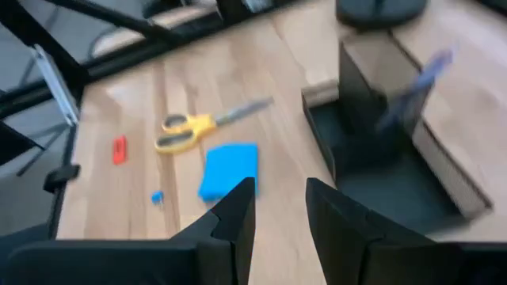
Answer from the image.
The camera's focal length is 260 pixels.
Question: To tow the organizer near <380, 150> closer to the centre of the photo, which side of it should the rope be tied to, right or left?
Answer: Left

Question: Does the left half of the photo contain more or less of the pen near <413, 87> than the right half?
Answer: Less

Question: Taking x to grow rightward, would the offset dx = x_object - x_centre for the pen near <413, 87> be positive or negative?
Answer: Positive

